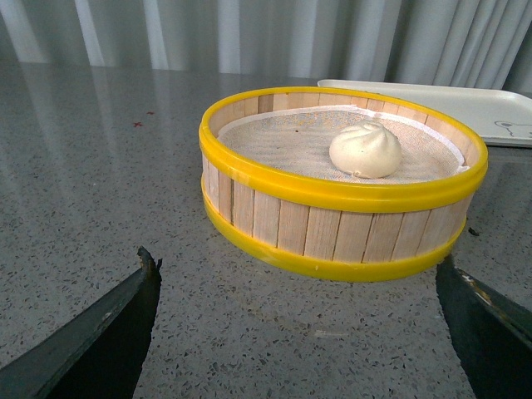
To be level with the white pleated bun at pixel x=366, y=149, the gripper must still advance 6.5 in.
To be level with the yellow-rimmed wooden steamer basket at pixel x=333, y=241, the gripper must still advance 3.1 in.
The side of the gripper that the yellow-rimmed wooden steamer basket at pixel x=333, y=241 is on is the right.
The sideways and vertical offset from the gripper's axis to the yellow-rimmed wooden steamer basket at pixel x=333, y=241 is 1.2 in right and 1.8 in down.
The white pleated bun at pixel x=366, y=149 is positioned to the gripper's right.
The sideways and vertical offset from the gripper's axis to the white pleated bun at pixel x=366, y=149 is 2.7 in right and 0.8 in down.
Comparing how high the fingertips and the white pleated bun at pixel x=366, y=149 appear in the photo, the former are lower.
